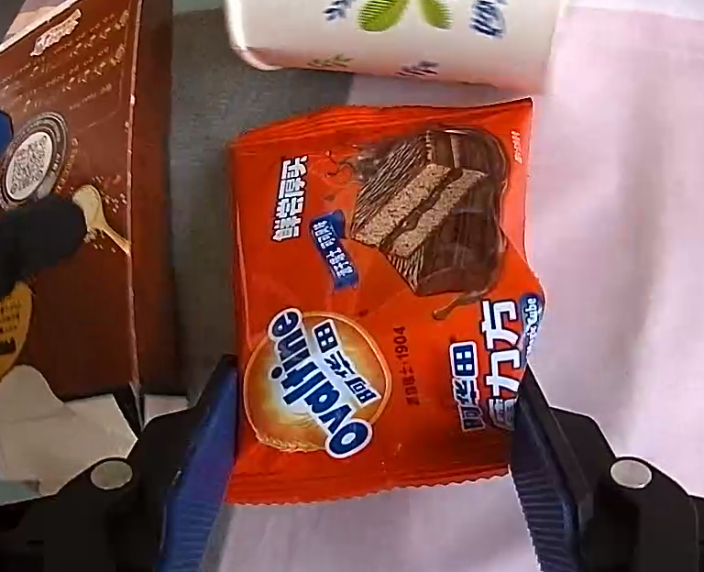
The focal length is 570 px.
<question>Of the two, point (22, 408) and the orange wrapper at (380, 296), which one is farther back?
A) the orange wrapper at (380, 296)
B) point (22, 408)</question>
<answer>B) point (22, 408)</answer>
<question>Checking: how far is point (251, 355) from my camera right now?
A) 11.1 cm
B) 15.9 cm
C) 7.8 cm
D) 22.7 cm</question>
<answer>A) 11.1 cm</answer>
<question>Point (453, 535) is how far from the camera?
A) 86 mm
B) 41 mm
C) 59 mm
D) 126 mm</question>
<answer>D) 126 mm</answer>
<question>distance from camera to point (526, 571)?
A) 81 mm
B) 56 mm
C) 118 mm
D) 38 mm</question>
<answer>C) 118 mm</answer>
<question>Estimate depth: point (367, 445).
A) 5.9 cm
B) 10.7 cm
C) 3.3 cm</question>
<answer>B) 10.7 cm</answer>
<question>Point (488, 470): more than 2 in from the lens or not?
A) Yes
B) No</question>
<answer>A) Yes</answer>
